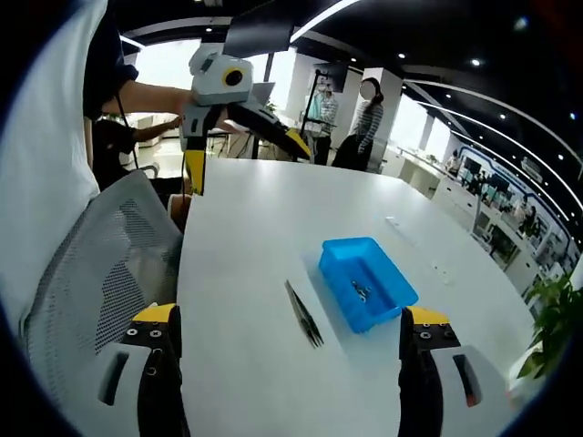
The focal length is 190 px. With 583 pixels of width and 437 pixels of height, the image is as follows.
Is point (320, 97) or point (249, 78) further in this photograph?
point (320, 97)

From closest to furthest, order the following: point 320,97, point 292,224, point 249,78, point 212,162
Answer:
point 249,78 < point 292,224 < point 212,162 < point 320,97

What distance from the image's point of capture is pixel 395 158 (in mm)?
2836

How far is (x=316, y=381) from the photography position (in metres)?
0.179

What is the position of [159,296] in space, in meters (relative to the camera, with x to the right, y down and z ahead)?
(-0.204, 0.113, 0.229)

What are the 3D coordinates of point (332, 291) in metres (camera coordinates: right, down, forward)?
(0.068, 0.117, 0.307)

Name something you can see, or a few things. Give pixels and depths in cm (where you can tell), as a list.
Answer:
- grey mesh chair (100,264)
- tweezers (302,314): 26.4 cm

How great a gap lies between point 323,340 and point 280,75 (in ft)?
14.431

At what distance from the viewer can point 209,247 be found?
33.4cm

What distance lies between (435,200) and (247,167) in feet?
8.405

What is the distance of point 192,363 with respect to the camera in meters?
0.163

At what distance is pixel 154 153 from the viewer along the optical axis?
2.651 metres

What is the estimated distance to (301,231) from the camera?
1.418 feet

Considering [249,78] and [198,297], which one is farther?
[198,297]

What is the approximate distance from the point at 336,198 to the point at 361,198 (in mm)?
114

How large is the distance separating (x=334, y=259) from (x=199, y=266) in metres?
0.226

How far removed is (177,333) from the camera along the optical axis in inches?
3.15

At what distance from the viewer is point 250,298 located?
0.885 ft
